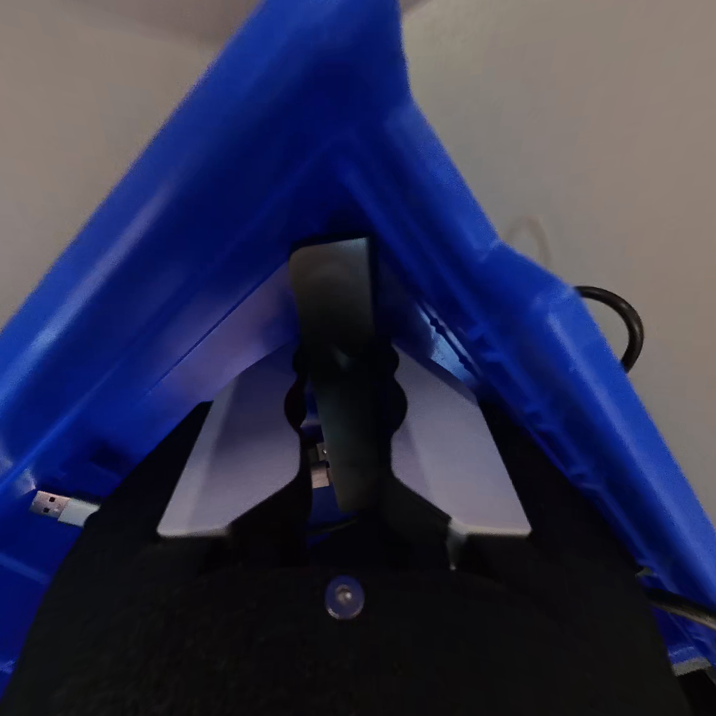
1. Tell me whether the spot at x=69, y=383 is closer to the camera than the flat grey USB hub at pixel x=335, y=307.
Yes.
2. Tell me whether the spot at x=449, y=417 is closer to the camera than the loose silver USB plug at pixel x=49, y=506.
Yes.
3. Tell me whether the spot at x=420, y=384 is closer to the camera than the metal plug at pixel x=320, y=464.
Yes.
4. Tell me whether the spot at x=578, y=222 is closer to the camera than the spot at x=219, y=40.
No.
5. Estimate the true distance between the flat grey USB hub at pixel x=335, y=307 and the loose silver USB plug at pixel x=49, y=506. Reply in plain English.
About 0.158 m apart.
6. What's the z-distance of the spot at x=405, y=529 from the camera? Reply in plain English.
It's 0.072 m away.
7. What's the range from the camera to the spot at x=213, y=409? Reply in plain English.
Approximately 0.089 m.
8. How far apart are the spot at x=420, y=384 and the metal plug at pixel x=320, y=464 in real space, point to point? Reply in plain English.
Just about 0.076 m.
